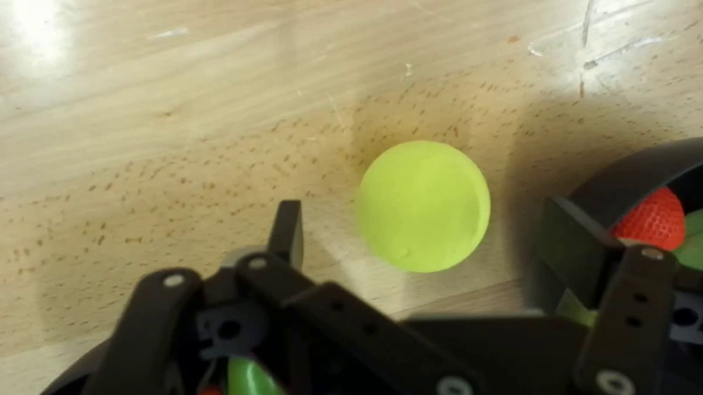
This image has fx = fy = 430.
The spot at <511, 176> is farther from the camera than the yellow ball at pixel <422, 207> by 6 centimeters.
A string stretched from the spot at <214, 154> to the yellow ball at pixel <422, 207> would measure 11 centimeters.
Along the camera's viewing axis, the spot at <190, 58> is 20 centimeters out.
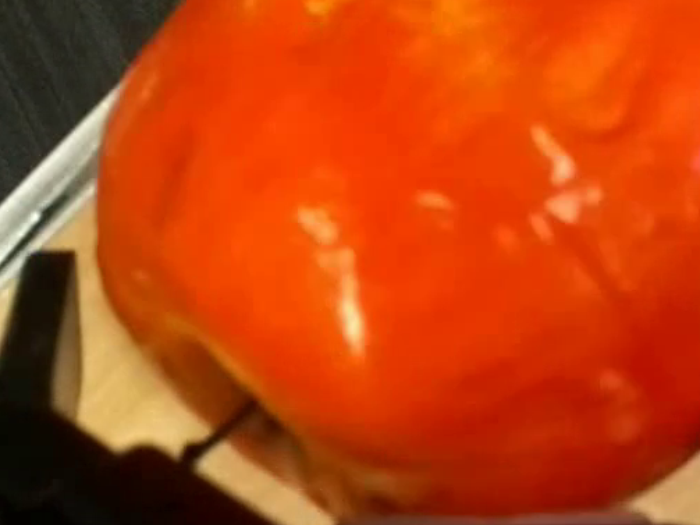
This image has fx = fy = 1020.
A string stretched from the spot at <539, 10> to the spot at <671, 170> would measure 2 centimeters.
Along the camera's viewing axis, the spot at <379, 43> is 11 centimeters out.
